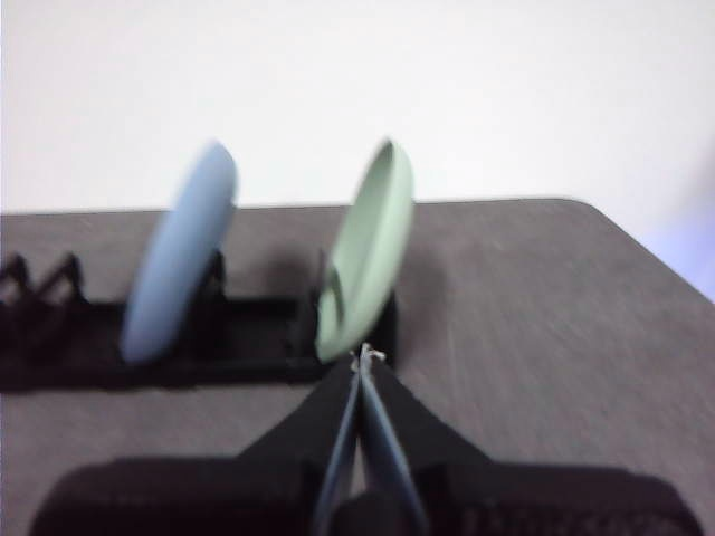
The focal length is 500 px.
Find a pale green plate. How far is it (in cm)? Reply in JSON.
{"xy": [369, 250], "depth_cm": 34.6}
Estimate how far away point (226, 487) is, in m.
0.054
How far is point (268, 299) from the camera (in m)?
0.507
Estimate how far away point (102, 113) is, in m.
0.697
